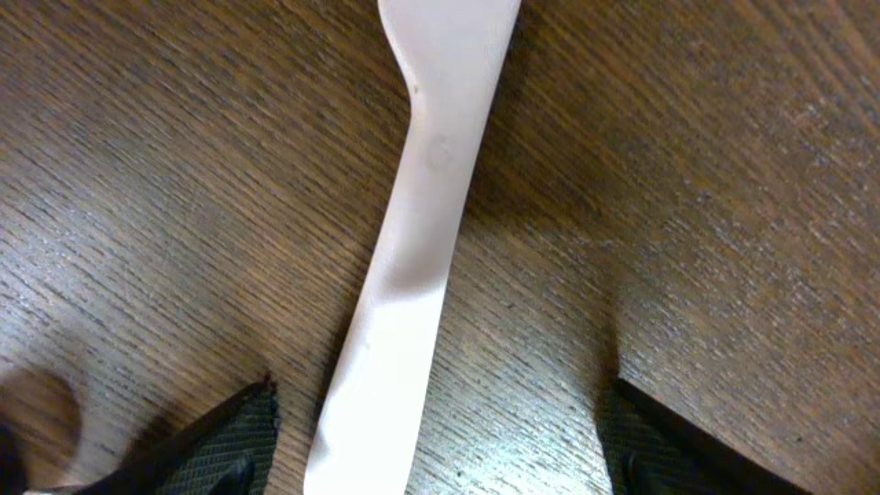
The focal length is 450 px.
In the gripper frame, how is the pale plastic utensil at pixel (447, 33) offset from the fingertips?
right 2 mm; up 72 mm; forward 10 mm
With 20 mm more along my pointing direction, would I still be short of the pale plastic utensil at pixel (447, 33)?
no
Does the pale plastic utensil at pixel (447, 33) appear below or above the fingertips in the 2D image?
above
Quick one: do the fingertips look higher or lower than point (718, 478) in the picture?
higher
